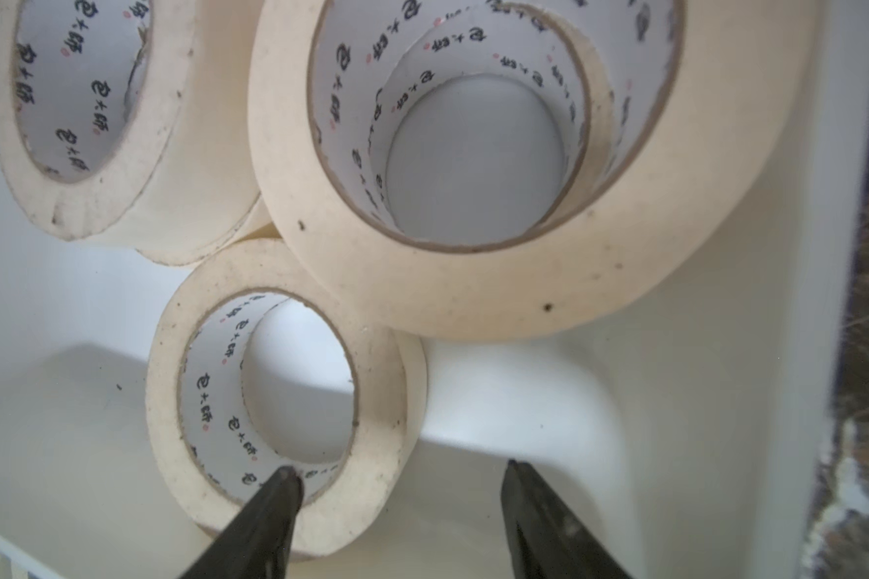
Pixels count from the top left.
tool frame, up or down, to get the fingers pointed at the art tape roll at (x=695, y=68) Up.
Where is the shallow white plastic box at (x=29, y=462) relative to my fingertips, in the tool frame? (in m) 0.194 meters left, 0.061 meters down, 0.052 meters forward.
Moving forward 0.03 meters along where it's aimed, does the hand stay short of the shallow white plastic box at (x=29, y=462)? Yes.
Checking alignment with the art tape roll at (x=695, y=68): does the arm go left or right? Right.
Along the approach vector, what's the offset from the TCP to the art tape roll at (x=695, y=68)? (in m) ~0.008 meters.
